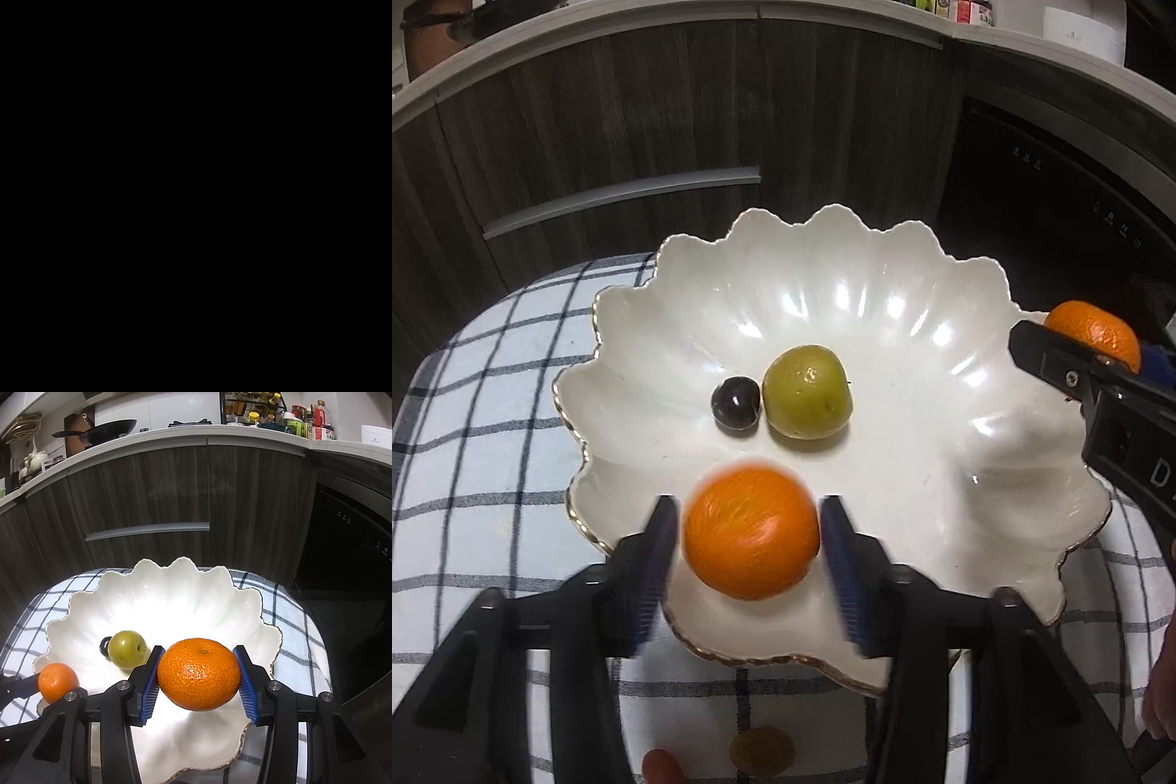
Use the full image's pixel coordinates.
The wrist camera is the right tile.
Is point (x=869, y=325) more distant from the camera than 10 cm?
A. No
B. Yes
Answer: B. Yes
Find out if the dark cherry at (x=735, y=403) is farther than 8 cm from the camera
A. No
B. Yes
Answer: B. Yes
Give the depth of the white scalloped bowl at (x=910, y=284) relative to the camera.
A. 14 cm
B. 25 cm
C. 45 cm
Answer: B. 25 cm
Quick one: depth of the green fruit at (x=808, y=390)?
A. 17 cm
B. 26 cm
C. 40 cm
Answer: A. 17 cm
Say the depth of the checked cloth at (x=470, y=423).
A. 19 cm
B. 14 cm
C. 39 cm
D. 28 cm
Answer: A. 19 cm
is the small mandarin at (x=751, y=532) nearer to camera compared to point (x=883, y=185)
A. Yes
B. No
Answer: A. Yes
